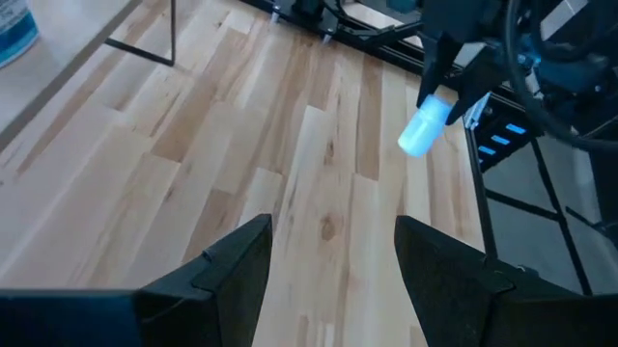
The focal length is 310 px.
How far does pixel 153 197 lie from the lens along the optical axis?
1.145ft

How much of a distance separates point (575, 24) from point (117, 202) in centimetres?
43.2

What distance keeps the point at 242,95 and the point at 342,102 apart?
169mm

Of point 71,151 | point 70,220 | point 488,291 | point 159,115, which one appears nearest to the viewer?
point 488,291

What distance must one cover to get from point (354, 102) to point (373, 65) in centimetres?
13.2

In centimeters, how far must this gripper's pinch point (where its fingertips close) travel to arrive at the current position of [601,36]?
24.8

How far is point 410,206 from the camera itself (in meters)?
0.464

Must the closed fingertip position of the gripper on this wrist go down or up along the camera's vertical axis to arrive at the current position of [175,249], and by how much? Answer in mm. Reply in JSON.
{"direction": "down", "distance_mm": 58}

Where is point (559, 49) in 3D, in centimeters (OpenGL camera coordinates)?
(16.9, 8.6, -21.0)

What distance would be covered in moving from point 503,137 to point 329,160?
1.699 ft

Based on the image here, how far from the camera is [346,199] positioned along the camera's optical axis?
1.423 feet

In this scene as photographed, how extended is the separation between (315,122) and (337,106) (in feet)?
0.206

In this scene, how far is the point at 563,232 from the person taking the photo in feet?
6.126

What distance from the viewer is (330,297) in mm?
356

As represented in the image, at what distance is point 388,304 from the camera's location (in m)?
0.375

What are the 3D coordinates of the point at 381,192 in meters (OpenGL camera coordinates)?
(0.104, -0.024, -0.460)

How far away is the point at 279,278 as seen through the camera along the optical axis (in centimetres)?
34.9

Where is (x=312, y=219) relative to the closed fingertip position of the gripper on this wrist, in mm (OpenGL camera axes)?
(-9, -36, -291)

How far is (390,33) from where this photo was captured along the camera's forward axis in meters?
0.599

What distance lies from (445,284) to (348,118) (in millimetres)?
461

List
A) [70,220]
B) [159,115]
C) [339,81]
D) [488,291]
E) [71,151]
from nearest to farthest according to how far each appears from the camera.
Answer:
[488,291]
[70,220]
[71,151]
[159,115]
[339,81]

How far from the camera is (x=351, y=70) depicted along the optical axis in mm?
591

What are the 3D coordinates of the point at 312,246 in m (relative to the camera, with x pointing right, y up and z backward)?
(0.002, -0.086, -0.382)

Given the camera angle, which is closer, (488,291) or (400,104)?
(488,291)

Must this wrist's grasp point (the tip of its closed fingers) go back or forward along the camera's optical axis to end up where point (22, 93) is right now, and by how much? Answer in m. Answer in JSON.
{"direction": "forward", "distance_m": 0.097}

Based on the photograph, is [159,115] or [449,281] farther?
[159,115]

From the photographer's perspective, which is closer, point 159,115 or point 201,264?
point 201,264
